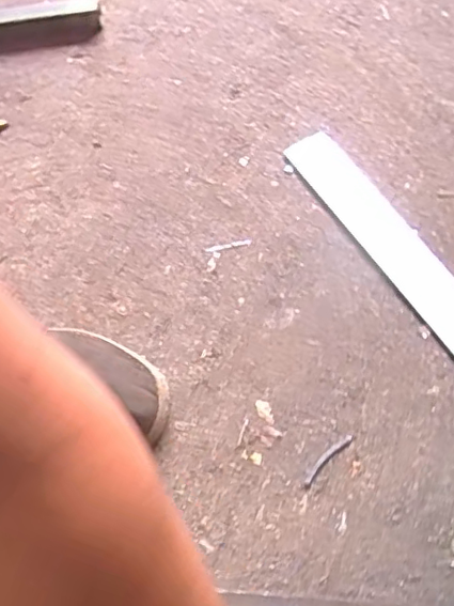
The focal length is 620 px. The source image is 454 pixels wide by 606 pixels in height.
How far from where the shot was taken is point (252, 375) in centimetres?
54.8

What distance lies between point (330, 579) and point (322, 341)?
0.670 ft

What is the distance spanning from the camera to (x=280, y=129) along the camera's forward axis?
0.701 metres

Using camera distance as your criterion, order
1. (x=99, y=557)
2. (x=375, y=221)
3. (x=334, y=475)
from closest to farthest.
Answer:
(x=99, y=557) → (x=334, y=475) → (x=375, y=221)

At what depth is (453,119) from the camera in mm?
695

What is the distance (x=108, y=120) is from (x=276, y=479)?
0.456 meters

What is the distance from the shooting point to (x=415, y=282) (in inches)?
22.97

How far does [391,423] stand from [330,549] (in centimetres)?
11.8

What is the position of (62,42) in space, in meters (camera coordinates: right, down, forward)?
(-0.204, -0.323, 0.804)

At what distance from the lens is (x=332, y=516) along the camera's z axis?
479 millimetres

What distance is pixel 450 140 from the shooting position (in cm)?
68.1

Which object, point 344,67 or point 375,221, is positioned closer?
point 375,221

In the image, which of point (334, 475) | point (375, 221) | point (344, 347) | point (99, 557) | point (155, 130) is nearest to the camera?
point (99, 557)

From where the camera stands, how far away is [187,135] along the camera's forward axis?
70.5 centimetres

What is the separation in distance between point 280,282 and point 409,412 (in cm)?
17.3

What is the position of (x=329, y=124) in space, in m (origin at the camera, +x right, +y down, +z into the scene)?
(0.116, -0.200, 0.704)

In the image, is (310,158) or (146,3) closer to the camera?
(310,158)

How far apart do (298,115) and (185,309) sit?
10.93 inches

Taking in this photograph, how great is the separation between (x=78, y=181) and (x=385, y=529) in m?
0.467

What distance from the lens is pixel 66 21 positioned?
2.632 feet

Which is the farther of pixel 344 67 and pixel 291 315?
pixel 344 67

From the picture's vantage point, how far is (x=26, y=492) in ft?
0.561

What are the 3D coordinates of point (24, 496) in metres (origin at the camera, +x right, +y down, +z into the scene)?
(-0.056, 0.053, 0.171)
